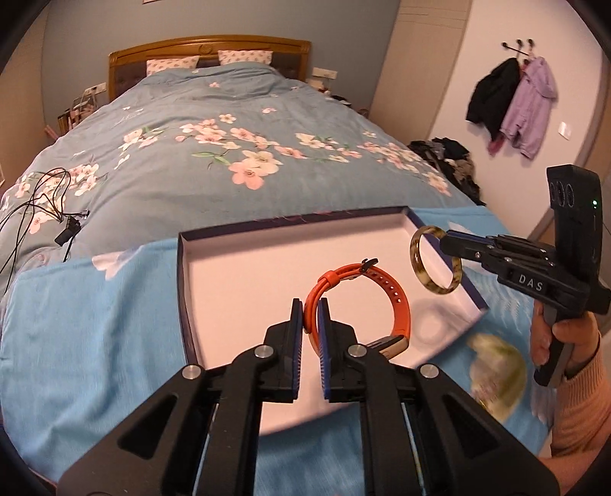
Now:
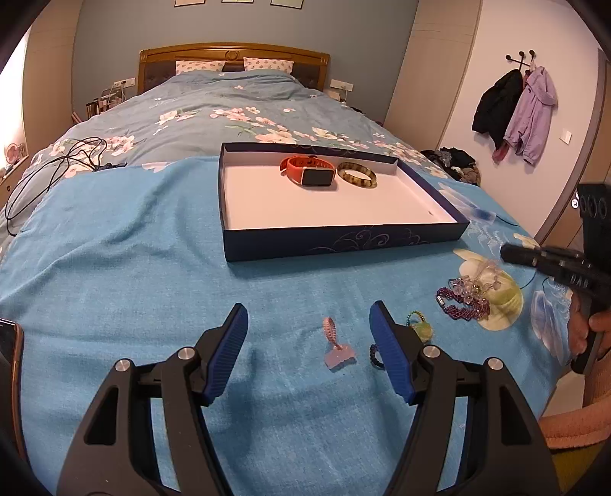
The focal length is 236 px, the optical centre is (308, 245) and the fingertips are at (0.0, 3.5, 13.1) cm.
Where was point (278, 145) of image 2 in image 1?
[251, 222]
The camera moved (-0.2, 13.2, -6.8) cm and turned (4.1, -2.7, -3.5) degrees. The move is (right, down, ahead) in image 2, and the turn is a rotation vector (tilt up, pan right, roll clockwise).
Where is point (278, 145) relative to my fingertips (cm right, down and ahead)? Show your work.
In image 1: (251, 222)
Lens distortion: too large to triangulate
Estimated depth ≈ 30.9 cm
Right of the camera ≈ -4.2 cm
Down from the camera ≈ -14.1 cm
From the fingertips = (right, down, depth) - fingertips = (-4.2, -14.1, 30.9) - (0.0, 3.5, 13.1) = (-4.2, -17.6, 17.8) cm
Is that point where the fingertips would close? no
